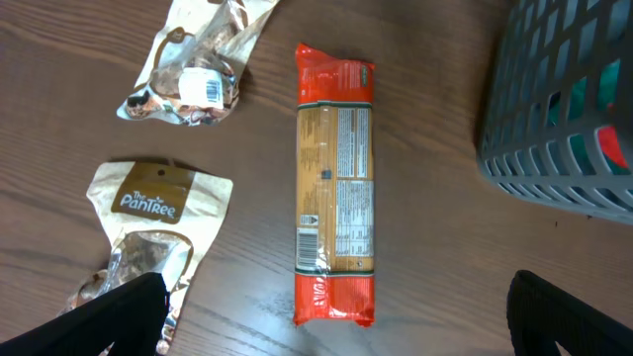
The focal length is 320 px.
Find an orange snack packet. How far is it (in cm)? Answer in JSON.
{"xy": [334, 153], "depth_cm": 34.5}
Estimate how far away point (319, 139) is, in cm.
34.7
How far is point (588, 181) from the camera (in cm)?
18.4
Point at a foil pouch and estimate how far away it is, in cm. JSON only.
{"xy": [185, 94], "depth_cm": 34.1}
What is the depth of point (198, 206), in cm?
35.5
